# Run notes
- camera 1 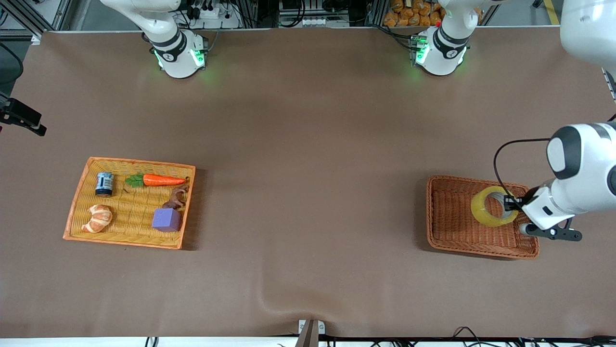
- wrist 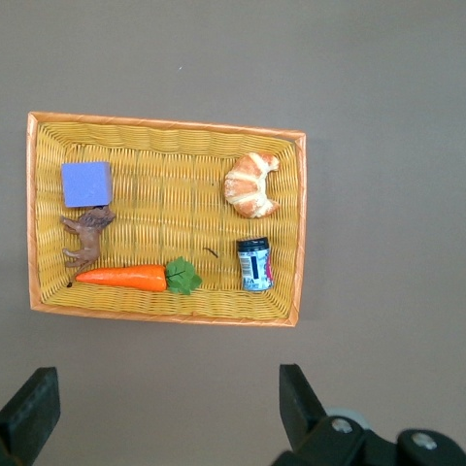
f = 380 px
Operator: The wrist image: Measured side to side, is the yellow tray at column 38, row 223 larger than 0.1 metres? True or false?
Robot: true
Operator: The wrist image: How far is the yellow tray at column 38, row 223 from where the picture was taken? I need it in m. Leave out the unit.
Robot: 0.525
